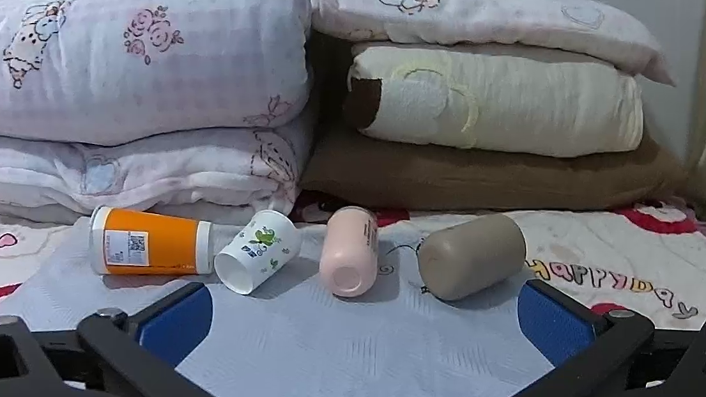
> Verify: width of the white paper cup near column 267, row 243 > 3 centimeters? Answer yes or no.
yes
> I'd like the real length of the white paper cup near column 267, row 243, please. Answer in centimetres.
It measures roughly 10.1 centimeters.
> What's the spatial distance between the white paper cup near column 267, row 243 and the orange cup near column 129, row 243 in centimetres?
That's roughly 15.3 centimeters.
